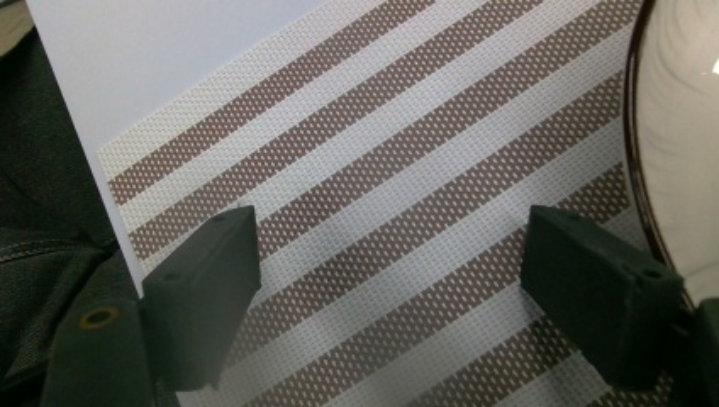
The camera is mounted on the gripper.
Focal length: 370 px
Input: how much further back is the spot at pixel (560, 95) compared to the spot at pixel (640, 56)
I need it in cm.
Output: ~3.4 cm
Input: So how far away from us is the striped placemat at (382, 170) in this picture in cm?
Output: ~11.8 cm
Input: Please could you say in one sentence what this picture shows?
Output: The picture shows a dark two-fingered gripper above a striped woven mat, with part of a pale, dark-rimmed round object on the right.
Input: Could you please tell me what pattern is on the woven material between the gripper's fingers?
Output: Brown and white stripes
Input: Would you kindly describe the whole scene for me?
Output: Two dark gripper fingers reach in from the lower left and lower right over a woven mat with brown and white stripes. A pale, round dish-like object with a dark brown rim is partly visible on the right. A plain pale surface lies at the top, and dark stitched fabric shows along the left edge.
Input: Which is further into the scene, the spot at pixel (582, 384) or the spot at pixel (111, 192)?
Output: the spot at pixel (111, 192)
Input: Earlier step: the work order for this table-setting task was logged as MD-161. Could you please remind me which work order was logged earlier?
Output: MD-161
Input: Report the depth difference of the spot at pixel (168, 17) with respect to the spot at pixel (490, 204). I need it in cm.
Output: ~3.8 cm
